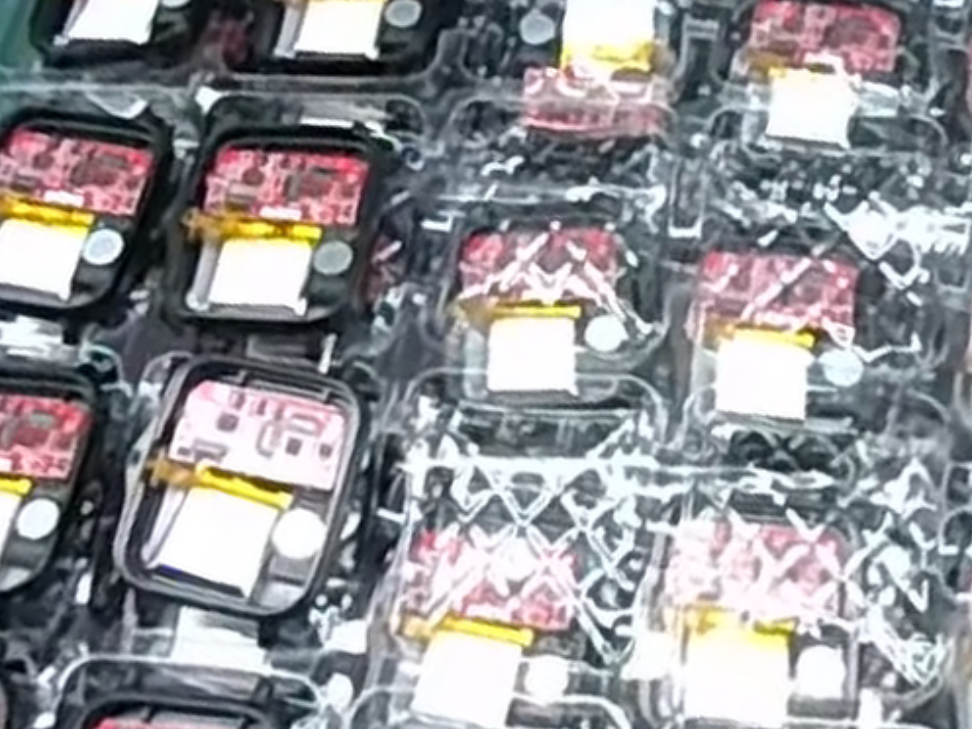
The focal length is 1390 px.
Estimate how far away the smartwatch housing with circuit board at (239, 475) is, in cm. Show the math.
Edge pixels: (271, 369), (213, 611)
Physical size ≈ 4.4 cm
Size in the image = √((271 - 213)² + (611 - 369)²) = 249 px
Distance = focal length · physical size / size in the image = 1390 · 4.4 / 249 = 24.6 cm
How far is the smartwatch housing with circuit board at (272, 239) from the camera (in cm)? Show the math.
Edge pixels: (180, 223), (377, 223)
Physical size ≈ 3.7 cm
Size in the image = 377 - 180 = 197 px
Distance = focal length · physical size / size in the image = 1390 · 3.7 / 197 = 26.1 cm
